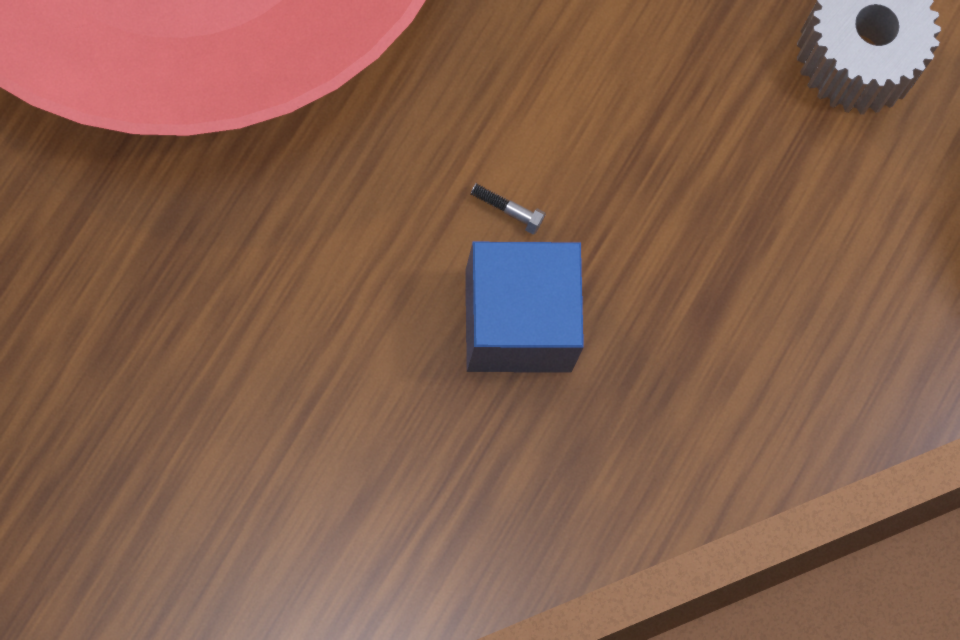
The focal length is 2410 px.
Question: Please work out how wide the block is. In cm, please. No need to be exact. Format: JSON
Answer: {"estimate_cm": 3}

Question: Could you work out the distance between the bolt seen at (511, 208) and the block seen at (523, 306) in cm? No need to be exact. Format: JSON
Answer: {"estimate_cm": 4}

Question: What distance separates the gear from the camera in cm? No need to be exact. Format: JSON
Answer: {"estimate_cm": 65}

